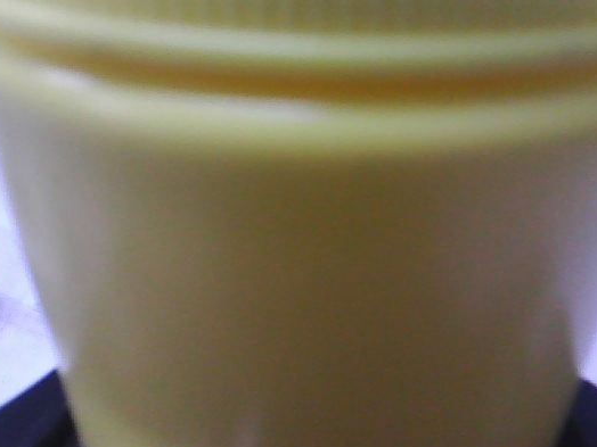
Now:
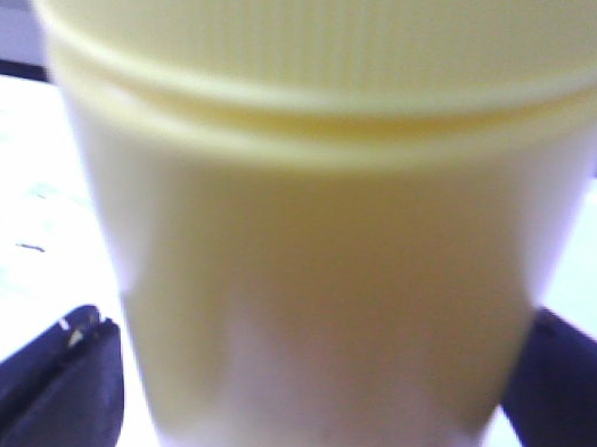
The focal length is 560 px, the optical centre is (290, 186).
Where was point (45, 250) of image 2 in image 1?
hidden
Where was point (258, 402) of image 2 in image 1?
out of view
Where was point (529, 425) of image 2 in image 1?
on the gripper
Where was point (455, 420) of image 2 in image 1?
out of view
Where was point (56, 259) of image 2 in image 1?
hidden
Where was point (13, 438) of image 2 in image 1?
on the gripper
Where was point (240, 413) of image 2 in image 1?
out of view
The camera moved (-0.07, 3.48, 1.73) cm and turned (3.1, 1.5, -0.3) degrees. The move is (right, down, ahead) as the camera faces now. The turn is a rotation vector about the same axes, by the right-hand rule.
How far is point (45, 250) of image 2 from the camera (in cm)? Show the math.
In image 1: hidden, so can't triangulate
Depth by eye: about 24.3 cm
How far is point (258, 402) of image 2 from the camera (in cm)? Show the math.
In image 1: out of view, so can't triangulate
Depth by eye: about 10.4 cm
